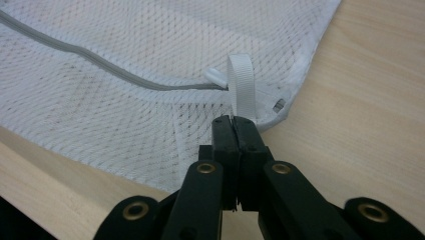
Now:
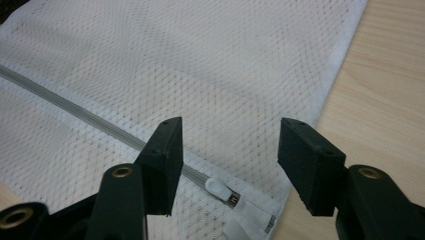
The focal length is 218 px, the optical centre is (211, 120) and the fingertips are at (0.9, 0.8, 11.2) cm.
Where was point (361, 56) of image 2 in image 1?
[355, 15]
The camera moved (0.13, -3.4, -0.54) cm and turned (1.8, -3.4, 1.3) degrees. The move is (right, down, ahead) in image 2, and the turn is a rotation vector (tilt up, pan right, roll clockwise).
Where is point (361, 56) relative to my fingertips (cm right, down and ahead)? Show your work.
Match in image 1: (355, 15)
Lens distortion: small
Corrected for the turn = (355, 15) rotated by (-1.8, 3.4, -1.3) degrees = (370, 16)
Parallax in y = 16 − 56 = -40 px
Pixels from centre = 16 − 120 = -104 px
Depth = (focal length × move down − pixels from centre × move ahead) ÷ parallax = (218 × (-3.4) − (-104) × (-0.54)) ÷ (-40) = (-741.2 − 56.16) ÷ (-40) = -797.36 ÷ (-40) = 19.9 cm
Right of the camera = (x − centre x) × depth ÷ focal length = (361 − 211) × 19.9 ÷ 218 = 13.7 cm
Down from the camera = (y − centre y) × depth ÷ focal length = (56 − 120) × 19.9 ÷ 218 = -5.8 cm
Offset = (right, down, depth) − fingertips = (13.7, -5.8, 19.9) − (0.9, 0.8, 11.2) = (12.8, -6.6, 8.7) cm
Between the fingers? no
